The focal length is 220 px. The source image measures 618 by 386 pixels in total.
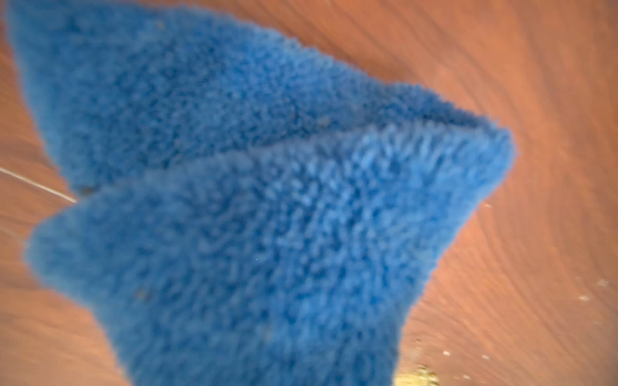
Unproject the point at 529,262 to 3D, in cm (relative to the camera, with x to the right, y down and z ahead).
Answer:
(10.0, 2.9, 9.4)

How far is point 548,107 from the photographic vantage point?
69 mm

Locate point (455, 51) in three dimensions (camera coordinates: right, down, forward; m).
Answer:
(0.045, -0.037, 0.062)

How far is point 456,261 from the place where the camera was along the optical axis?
0.301 ft

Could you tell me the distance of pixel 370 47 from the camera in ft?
0.198

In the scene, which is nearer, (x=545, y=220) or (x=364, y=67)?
(x=364, y=67)

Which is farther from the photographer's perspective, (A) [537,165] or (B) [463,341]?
(B) [463,341]

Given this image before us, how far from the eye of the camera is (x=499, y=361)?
12.0cm

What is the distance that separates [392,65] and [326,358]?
0.253 ft

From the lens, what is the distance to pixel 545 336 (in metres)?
0.114

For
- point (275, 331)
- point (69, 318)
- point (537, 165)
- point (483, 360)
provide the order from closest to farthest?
point (275, 331) < point (537, 165) < point (69, 318) < point (483, 360)

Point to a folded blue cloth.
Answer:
(251,200)

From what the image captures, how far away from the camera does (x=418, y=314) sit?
103mm

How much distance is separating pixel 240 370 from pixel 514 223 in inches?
4.27

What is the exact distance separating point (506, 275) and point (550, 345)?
0.211 ft

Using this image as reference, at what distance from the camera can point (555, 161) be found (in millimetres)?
76

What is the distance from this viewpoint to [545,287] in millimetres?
100
